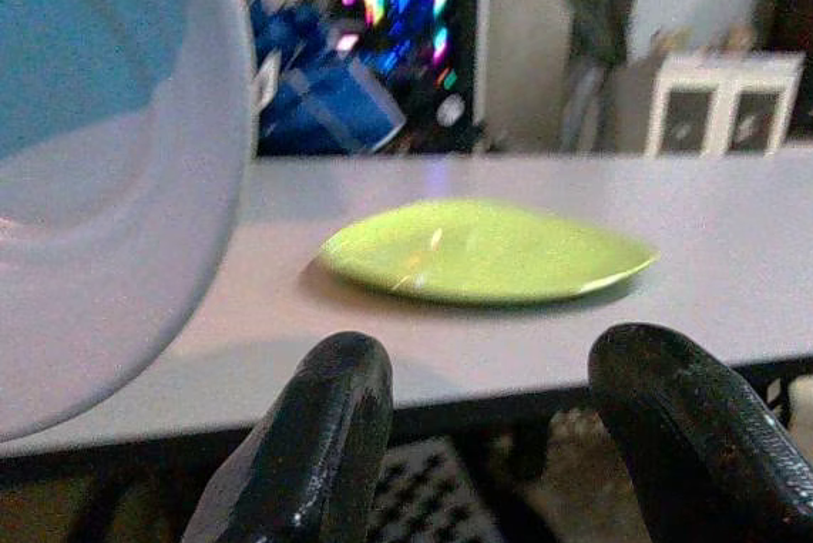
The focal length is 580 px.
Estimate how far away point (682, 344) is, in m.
0.084
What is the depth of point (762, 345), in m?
0.307
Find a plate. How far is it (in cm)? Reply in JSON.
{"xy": [517, 241], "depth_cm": 46.7}
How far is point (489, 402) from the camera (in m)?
0.255
